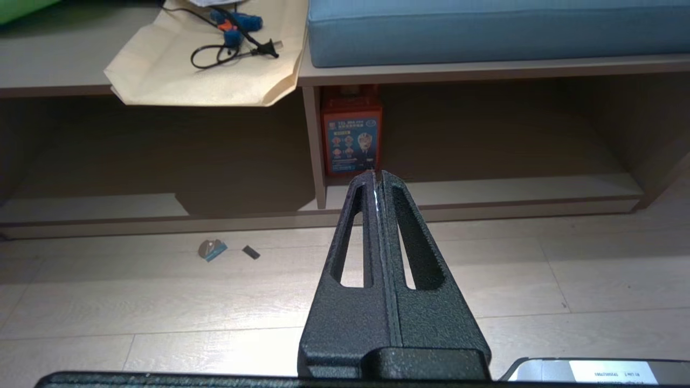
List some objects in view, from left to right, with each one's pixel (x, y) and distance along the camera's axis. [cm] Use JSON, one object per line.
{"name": "beige paper sheet", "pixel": [154, 67], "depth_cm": 58.9}
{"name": "blue glue gun", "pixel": [233, 38], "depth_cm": 62.4}
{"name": "black power cable", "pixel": [269, 48], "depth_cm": 61.2}
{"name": "blue cushion", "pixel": [343, 33], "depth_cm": 55.1}
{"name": "red box", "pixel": [351, 116], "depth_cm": 77.8}

